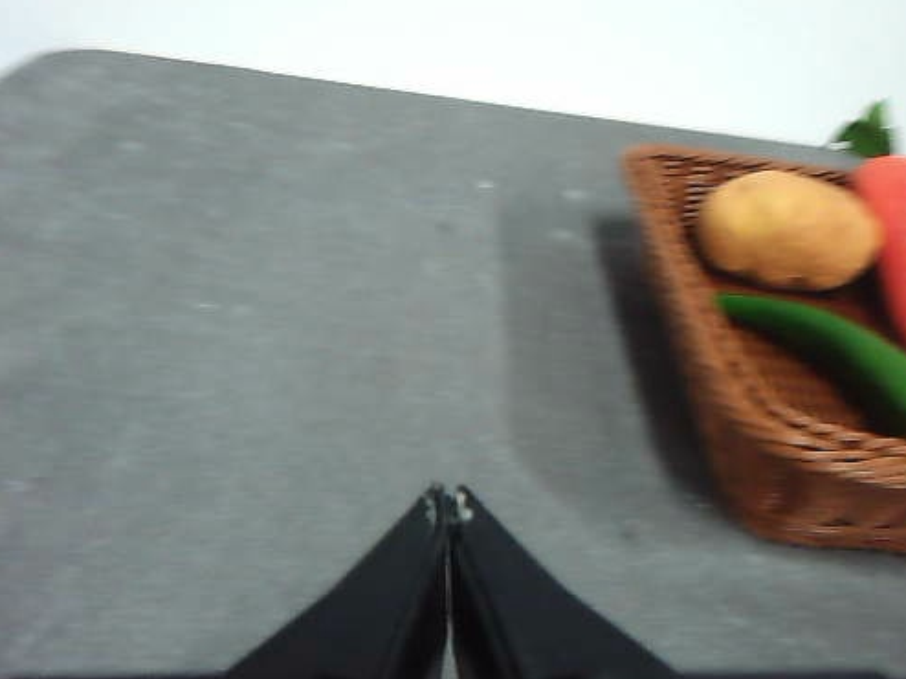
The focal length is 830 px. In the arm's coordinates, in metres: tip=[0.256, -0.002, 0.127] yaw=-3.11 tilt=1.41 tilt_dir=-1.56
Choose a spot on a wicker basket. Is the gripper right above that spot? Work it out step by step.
Wicker basket: pixel (749, 439)
Going straight down, the gripper lands: below the picture
Gap right in the picture ≈ 0.108 m
Gap up in the picture ≈ 0.120 m
Picture right, in the arm's axes = (cos(yaw), sin(yaw)) = (cos(-3.11), sin(-3.11)) = (-1.000, -0.032)
Picture up, in the arm's axes = (-sin(yaw), cos(yaw)) = (0.032, -1.000)
Move = gap right * picture right + gap up * picture up = 0.108 * (-1.000, -0.032) + 0.120 * (0.032, -1.000) = (-0.104, -0.123) m
Target = tip + move = (0.256, -0.002) + (-0.104, -0.123) = (0.152, -0.125) m
Distance to move = sqrt((-0.104)^2 + (-0.123)^2) = 0.161 m
Lined up (within 0.02 m)? 0.161 >= 0.02, so no
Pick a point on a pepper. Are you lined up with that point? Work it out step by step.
Pepper: pixel (862, 367)
Going straight down, the gripper lands: below the picture
Gap right in the picture ≈ 0.192 m
Gap up in the picture ≈ 0.209 m
Picture right, in the arm's axes = (cos(yaw), sin(yaw)) = (cos(-3.11), sin(-3.11)) = (-1.000, -0.032)
Picture up, in the arm's axes = (-sin(yaw), cos(yaw)) = (0.032, -1.000)
Move = gap right * picture right + gap up * picture up = 0.192 * (-1.000, -0.032) + 0.209 * (0.032, -1.000) = (-0.185, -0.215) m
Target = tip + move = (0.256, -0.002) + (-0.185, -0.215) = (0.071, -0.217) m
Distance to move = sqrt((-0.185)^2 + (-0.215)^2) = 0.284 m
Lined up (within 0.02 m)? 0.284 >= 0.02, so no
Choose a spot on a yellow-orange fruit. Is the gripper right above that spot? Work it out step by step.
Yellow-orange fruit: pixel (787, 228)
Going straight down, the gripper lands: below the picture
Gap right in the picture ≈ 0.186 m
Gap up in the picture ≈ 0.307 m
Picture right, in the arm's axes = (cos(yaw), sin(yaw)) = (cos(-3.11), sin(-3.11)) = (-1.000, -0.032)
Picture up, in the arm's axes = (-sin(yaw), cos(yaw)) = (0.032, -1.000)
Move = gap right * picture right + gap up * picture up = 0.186 * (-1.000, -0.032) + 0.307 * (0.032, -1.000) = (-0.176, -0.313) m
Target = tip + move = (0.256, -0.002) + (-0.176, -0.313) = (0.080, -0.315) m
Distance to move = sqrt((-0.176)^2 + (-0.313)^2) = 0.359 m
Lined up (within 0.02 m)? 0.359 >= 0.02, so no
